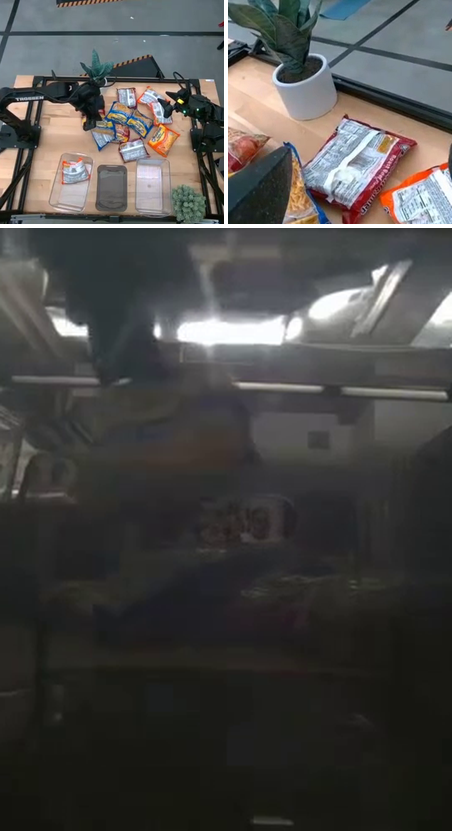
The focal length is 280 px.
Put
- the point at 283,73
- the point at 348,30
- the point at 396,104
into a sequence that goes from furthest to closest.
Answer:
the point at 348,30 → the point at 283,73 → the point at 396,104

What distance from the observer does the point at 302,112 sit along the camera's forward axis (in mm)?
464

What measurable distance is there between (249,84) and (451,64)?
67.67 inches

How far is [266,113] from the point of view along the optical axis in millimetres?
524

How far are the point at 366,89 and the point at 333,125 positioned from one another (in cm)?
8.5

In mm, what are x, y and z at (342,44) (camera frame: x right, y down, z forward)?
(21, -637, 2636)

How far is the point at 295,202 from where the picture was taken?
0.991ft

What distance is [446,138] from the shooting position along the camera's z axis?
374 millimetres

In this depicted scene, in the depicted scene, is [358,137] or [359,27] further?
[359,27]

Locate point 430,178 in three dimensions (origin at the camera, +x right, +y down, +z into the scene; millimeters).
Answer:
(96, 71, 293)

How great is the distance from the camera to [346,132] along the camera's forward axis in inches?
15.22

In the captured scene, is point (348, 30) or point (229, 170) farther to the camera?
point (348, 30)

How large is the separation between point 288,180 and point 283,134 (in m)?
0.38

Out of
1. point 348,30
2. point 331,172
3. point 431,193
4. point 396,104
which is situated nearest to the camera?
point 431,193

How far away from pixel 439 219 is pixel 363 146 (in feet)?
0.44

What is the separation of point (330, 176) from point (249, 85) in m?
0.37

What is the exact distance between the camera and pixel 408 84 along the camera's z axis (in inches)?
75.93

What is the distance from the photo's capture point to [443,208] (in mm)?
254

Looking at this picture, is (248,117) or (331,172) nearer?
(331,172)

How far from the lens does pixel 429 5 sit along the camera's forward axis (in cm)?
282.8

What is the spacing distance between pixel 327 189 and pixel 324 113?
0.576 feet

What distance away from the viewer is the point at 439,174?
291 mm

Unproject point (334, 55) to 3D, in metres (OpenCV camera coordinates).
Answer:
(-0.049, -0.505, 2.507)
